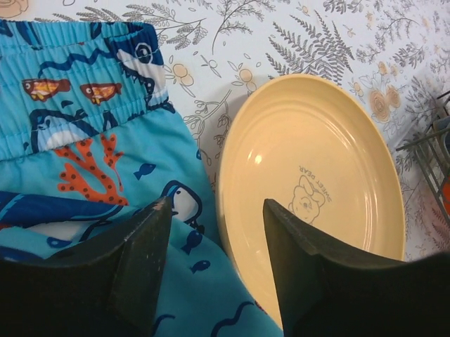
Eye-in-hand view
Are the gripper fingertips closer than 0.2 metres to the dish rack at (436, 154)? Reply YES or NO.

NO

